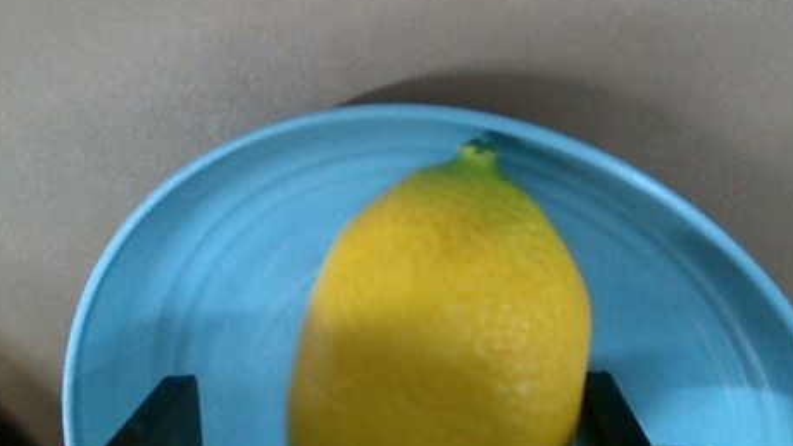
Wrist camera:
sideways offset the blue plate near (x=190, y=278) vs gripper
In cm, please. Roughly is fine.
6 to the left
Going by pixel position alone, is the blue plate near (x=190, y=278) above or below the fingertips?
above
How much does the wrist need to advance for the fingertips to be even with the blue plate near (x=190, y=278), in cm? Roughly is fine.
3
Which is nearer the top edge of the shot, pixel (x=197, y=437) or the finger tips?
the finger tips
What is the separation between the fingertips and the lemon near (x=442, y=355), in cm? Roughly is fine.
5
